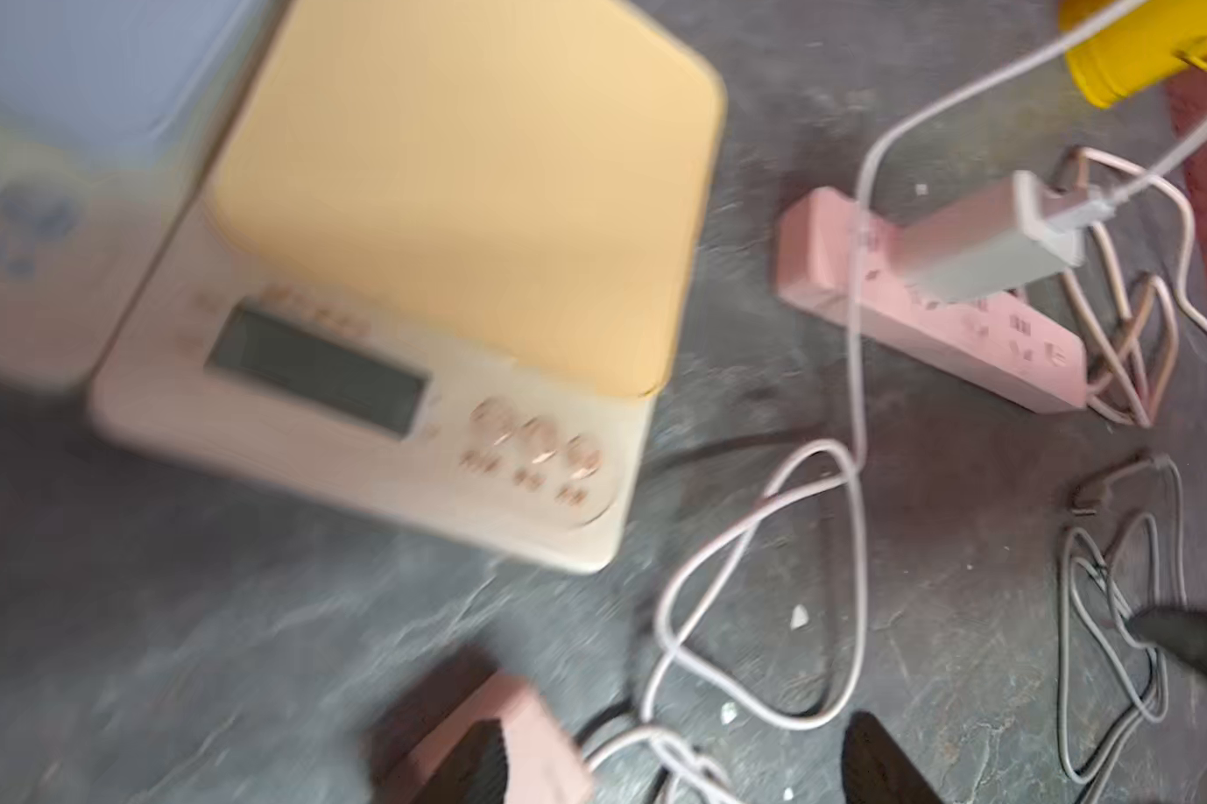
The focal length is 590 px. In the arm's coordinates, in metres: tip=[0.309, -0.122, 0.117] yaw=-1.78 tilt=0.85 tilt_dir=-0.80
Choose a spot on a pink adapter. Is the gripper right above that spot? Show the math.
Pink adapter: at (540, 762)
Where the gripper would land: (492, 647)
Error right in the picture ≈ 0.008 m
Error up in the picture ≈ -0.026 m
Picture right, in the arm's axes = (cos(yaw), sin(yaw)) = (cos(-1.78), sin(-1.78)) = (-0.208, -0.978)
Picture up, in the arm's axes = (-sin(yaw), cos(yaw)) = (0.978, -0.208)
Move = error right × picture right + error up × picture up = 0.008 × (-0.208, -0.978) + (-0.026) × (0.978, -0.208) = (-0.027, -0.002) m
Goal = tip + move = (0.309, -0.122) + (-0.027, -0.002) = (0.282, -0.124) m
Length of the move = √((-0.027)² + (-0.002)²) = 0.027 m
Lined up (within 0.02 m)? 0.027 ≥ 0.02, so no
